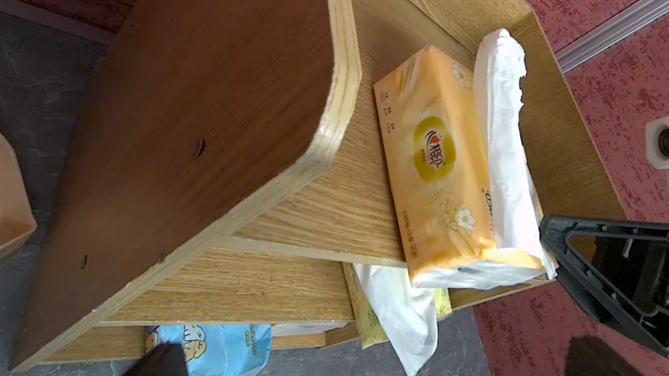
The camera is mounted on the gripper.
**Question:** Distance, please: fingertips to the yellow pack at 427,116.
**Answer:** The fingertips are 6 in from the yellow pack at 427,116.

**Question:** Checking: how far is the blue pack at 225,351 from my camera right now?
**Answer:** It's roughly 15 in from the lens.

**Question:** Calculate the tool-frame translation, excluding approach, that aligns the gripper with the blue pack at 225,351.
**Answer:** In the gripper's frame, pointing the fingers straight at the blue pack at 225,351 calls for a shift of 6 in to the left and 10 in down.

